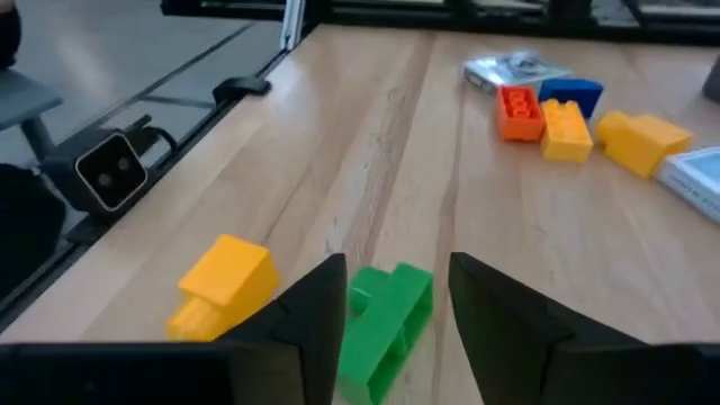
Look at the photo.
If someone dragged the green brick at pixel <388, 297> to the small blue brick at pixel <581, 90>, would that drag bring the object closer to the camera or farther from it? Farther.
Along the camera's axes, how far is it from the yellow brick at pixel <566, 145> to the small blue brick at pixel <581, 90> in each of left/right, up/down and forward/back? Right: 1.3 inches, up: 2.2 inches, forward: 1.4 inches.
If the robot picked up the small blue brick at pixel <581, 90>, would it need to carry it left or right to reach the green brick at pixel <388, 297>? Left.
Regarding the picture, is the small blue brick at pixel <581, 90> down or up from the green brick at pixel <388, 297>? Up.
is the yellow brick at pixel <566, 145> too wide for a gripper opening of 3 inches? No.
